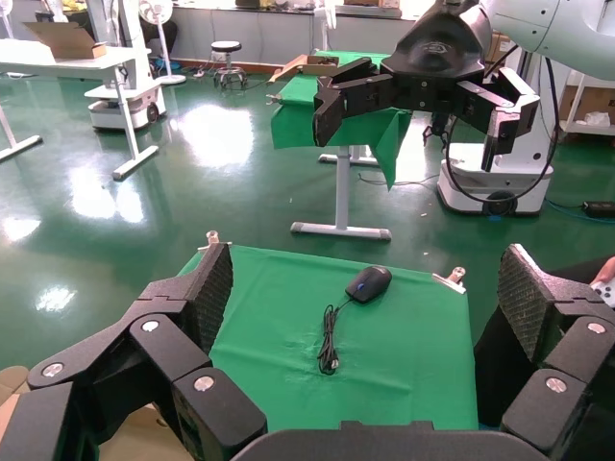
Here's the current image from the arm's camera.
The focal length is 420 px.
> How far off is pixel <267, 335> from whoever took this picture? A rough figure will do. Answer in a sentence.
The image puts pixel <267, 335> at a depth of 72 centimeters.
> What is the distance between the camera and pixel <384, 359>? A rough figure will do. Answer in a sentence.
The depth of pixel <384, 359> is 68 centimeters.
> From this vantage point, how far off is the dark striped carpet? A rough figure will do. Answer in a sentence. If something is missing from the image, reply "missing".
missing
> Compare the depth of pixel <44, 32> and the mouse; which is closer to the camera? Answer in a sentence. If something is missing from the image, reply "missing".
Comparing pixel <44, 32> with the mouse, the nearer to the camera is the mouse.
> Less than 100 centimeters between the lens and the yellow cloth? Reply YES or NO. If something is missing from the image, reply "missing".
missing
